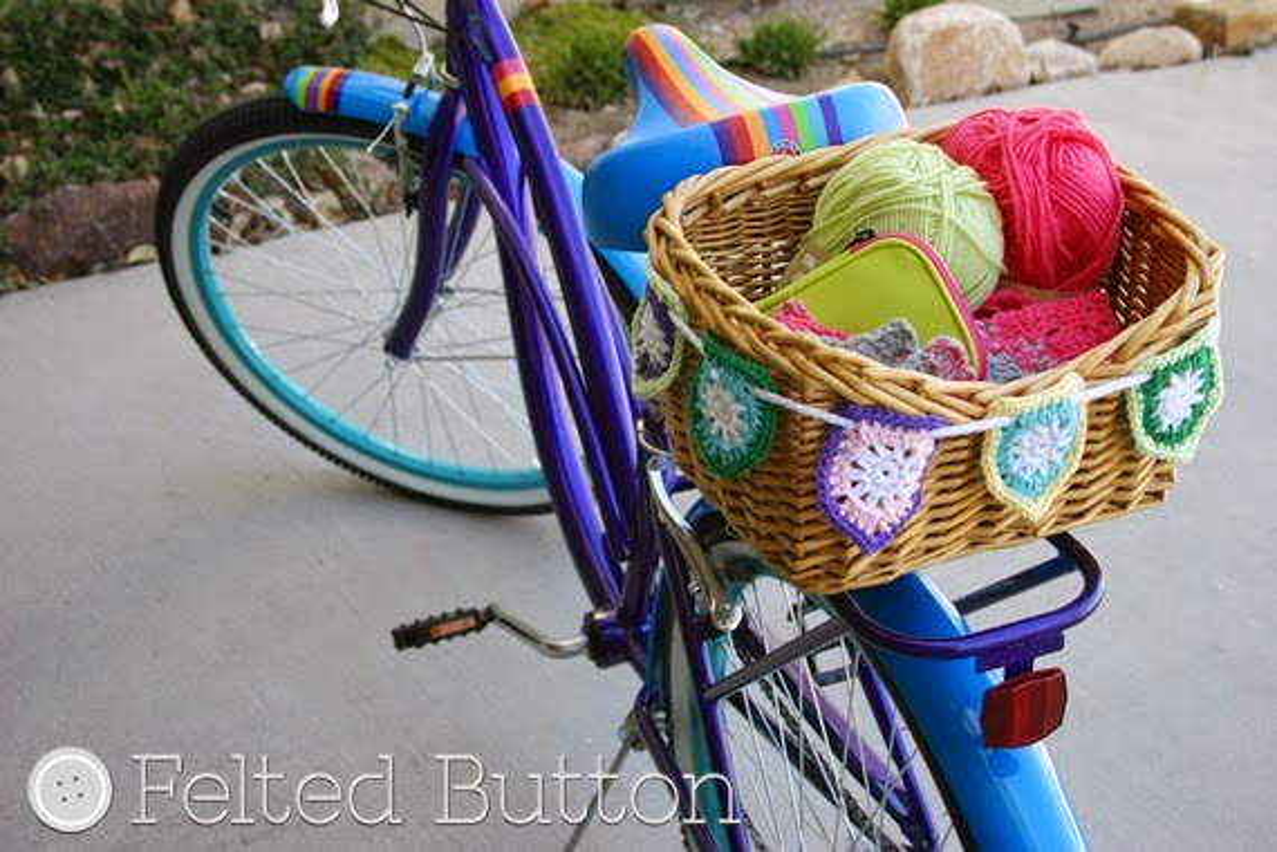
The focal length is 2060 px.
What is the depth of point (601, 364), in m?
1.937
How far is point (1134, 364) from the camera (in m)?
1.293
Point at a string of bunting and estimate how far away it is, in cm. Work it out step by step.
Location: (910, 445)
Edges: (637, 391), (1197, 436)
Apparent size = sqrt((1197 - 637)^2 + (436 - 391)^2) = 562 px
Real size: about 35.3 cm
Depth = focal length * real size / apparent size = 2060 * 35.3 / 562 = 129.4 cm
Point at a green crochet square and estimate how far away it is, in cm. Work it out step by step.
Location: (731, 411)
Edges: (706, 332), (738, 474)
Apparent size = sqrt((738 - 706)^2 + (474 - 332)^2) = 146 px
Real size: about 9.4 cm
Depth = focal length * real size / apparent size = 2060 * 9.4 / 146 = 132.6 cm
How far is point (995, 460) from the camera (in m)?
1.287
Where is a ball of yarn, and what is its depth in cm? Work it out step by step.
Location: (917, 209)
Edges: (834, 176), (1002, 245)
Apparent size = sqrt((1002 - 834)^2 + (245 - 176)^2) = 182 px
Real size: about 12.8 cm
Depth = focal length * real size / apparent size = 2060 * 12.8 / 182 = 144.9 cm
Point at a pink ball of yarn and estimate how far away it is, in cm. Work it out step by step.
Location: (1047, 193)
Edges: (995, 110), (1098, 285)
Apparent size = sqrt((1098 - 995)^2 + (285 - 110)^2) = 203 px
Real size: about 14.3 cm
Depth = focal length * real size / apparent size = 2060 * 14.3 / 203 = 145.1 cm
